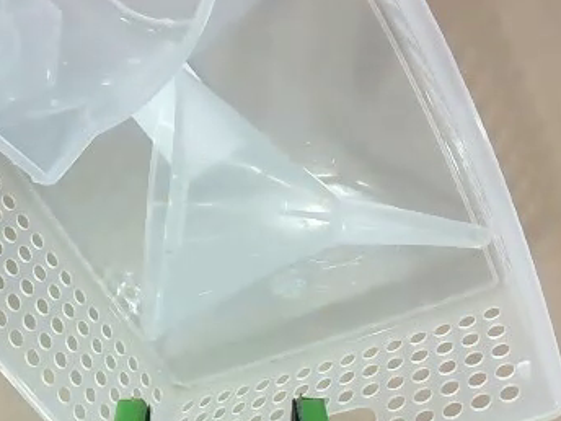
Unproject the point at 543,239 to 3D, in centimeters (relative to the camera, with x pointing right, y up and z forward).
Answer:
(12.0, -1.0, 25.0)

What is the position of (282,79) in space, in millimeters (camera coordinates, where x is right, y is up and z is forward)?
(2, 54, 238)

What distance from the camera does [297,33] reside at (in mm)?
229

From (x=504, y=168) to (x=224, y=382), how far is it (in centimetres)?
18.1

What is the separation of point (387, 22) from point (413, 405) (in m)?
0.153

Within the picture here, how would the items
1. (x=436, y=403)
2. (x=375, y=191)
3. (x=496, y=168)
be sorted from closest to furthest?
(x=496, y=168) → (x=436, y=403) → (x=375, y=191)

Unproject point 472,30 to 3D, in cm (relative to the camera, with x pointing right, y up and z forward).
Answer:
(7.6, 7.1, 21.8)

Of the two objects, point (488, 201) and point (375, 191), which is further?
point (375, 191)

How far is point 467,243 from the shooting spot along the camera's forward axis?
25.7 cm

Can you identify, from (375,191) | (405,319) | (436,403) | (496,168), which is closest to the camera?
(496,168)

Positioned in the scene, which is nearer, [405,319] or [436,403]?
[436,403]

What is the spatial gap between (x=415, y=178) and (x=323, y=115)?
0.047 m

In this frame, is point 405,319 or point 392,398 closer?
point 392,398

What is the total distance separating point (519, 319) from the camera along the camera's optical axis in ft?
0.776

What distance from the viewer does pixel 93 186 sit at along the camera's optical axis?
27.3 cm

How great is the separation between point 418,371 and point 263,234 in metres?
0.093

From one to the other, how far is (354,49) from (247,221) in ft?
0.301

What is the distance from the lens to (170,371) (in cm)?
31.7

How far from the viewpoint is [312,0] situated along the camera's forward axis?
0.222 metres

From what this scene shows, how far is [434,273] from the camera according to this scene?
266 millimetres

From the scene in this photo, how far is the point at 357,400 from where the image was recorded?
250 mm

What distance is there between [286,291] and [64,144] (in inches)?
6.56

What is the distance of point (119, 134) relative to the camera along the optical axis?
0.259 m
